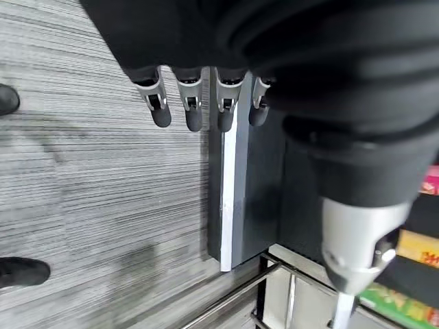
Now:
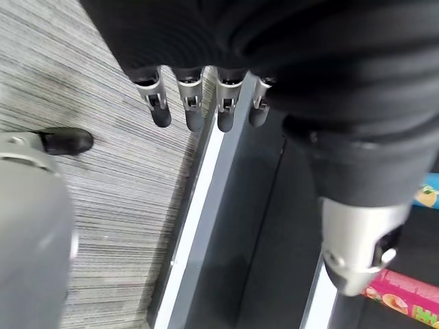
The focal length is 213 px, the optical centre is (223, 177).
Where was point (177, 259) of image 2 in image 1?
[224, 203]
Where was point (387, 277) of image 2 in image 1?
hidden
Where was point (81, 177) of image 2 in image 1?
[124, 158]
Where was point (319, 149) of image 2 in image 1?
on the gripper
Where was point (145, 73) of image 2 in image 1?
on the gripper
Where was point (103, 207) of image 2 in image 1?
[150, 177]
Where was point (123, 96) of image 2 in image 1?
hidden
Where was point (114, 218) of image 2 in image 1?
[160, 184]
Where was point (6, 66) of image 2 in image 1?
[19, 71]
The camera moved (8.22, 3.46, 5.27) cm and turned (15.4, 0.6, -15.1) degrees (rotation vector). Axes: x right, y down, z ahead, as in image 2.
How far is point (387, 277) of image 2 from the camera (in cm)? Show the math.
In image 1: hidden, so can't triangulate
Depth by eye ≈ 36.9 cm
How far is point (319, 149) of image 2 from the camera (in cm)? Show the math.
In image 1: it moves with the camera, so can't triangulate
Depth by eye ≈ 6.4 cm
